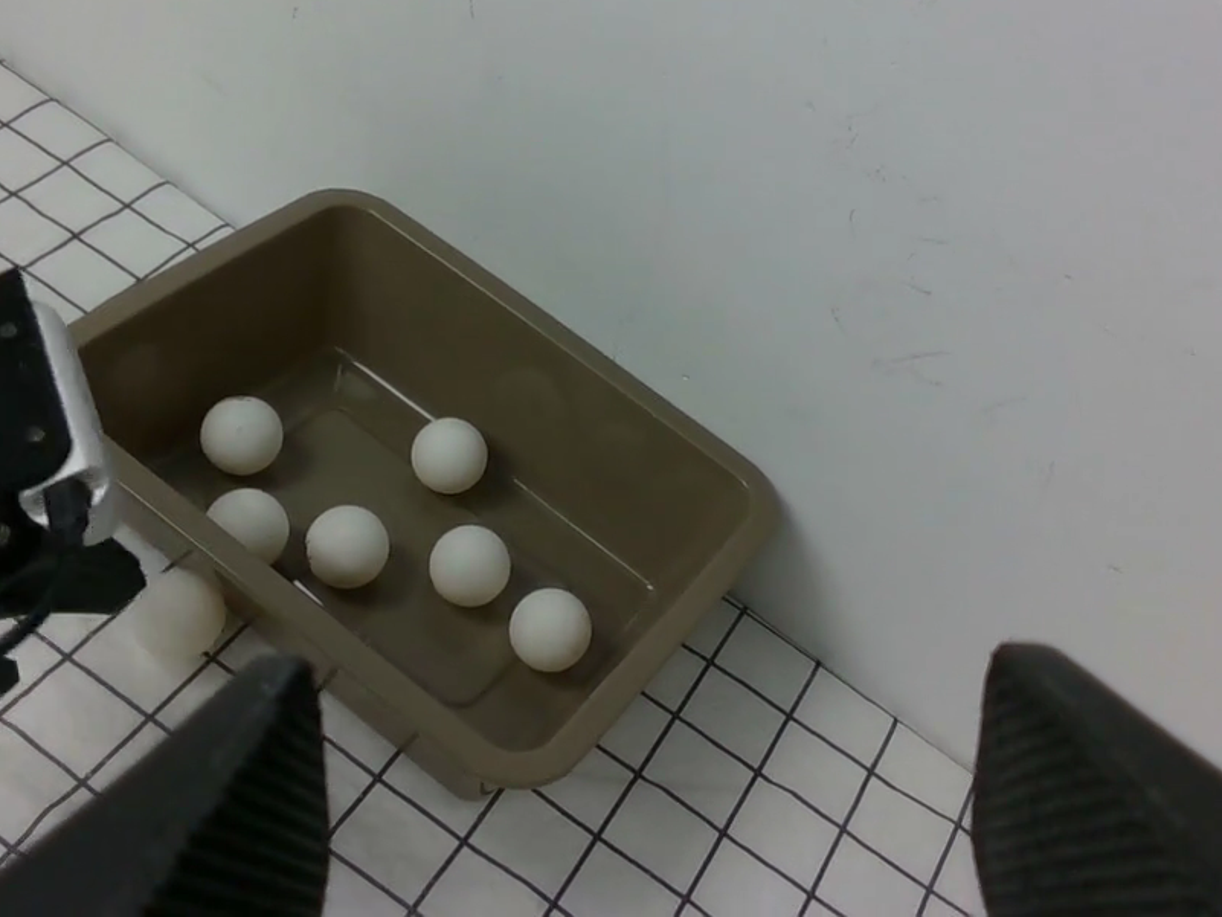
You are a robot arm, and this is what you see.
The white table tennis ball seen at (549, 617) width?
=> Looks like 3.8 cm.
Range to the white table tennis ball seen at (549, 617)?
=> Somewhere near 66.1 cm.
